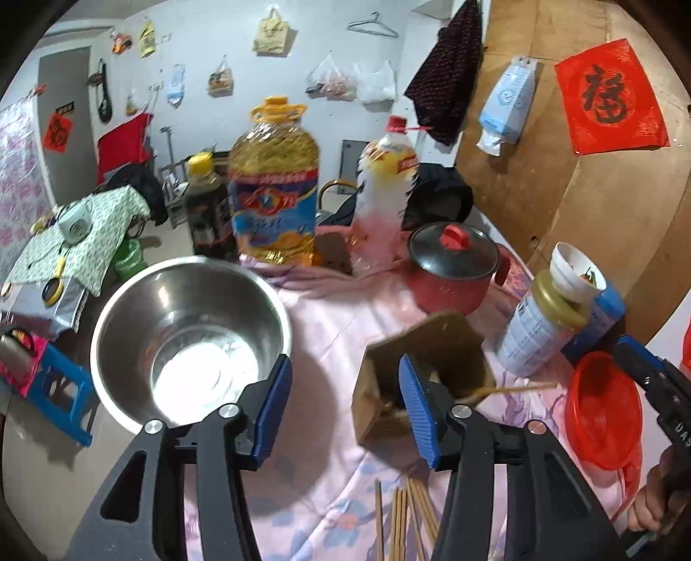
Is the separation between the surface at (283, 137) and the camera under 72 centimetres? yes
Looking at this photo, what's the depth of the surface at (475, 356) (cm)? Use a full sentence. The range from the camera to the surface at (475, 356) is 28.0 centimetres.
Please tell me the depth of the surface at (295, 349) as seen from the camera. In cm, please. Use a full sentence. In this image, the depth of the surface at (295, 349) is roughly 41.0 centimetres.
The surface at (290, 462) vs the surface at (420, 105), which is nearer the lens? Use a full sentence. Of the two, the surface at (290, 462) and the surface at (420, 105), the one nearest the camera is the surface at (290, 462).
